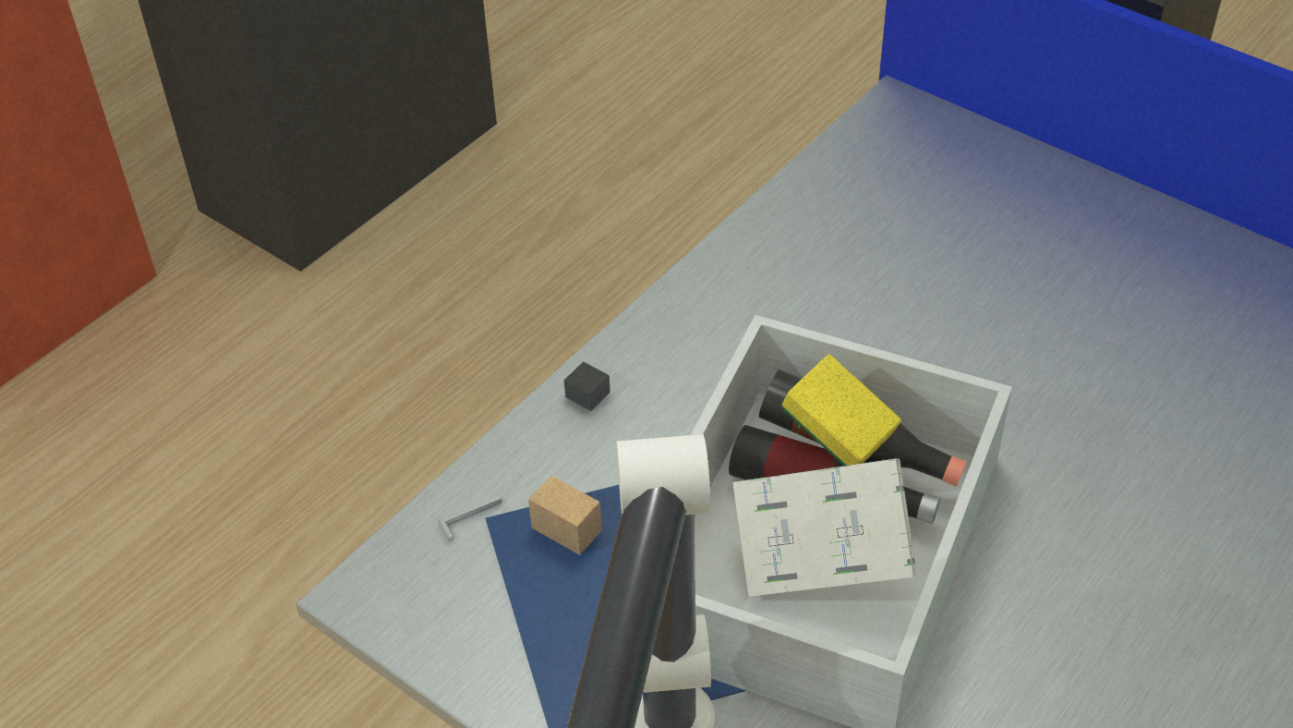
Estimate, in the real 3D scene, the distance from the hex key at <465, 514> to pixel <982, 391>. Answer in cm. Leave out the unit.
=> 59
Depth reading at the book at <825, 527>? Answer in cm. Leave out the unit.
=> 174
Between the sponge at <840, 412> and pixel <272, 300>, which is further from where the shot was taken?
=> pixel <272, 300>
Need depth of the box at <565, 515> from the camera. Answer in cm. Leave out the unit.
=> 180
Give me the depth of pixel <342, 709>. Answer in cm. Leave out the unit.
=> 240
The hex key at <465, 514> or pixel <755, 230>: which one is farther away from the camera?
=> pixel <755, 230>
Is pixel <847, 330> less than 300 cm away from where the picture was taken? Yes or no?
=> Yes.
